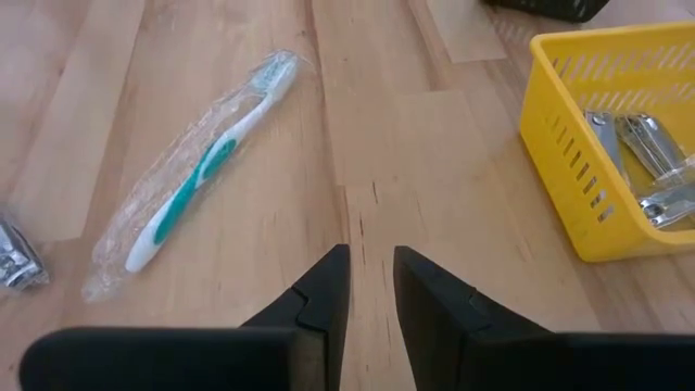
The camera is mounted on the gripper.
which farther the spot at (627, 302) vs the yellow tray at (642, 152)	yellow tray at (642, 152)
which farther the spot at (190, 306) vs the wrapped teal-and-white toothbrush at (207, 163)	wrapped teal-and-white toothbrush at (207, 163)
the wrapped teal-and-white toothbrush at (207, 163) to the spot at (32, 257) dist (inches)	4
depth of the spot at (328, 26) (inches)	11
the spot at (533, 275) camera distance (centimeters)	17
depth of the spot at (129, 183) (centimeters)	20
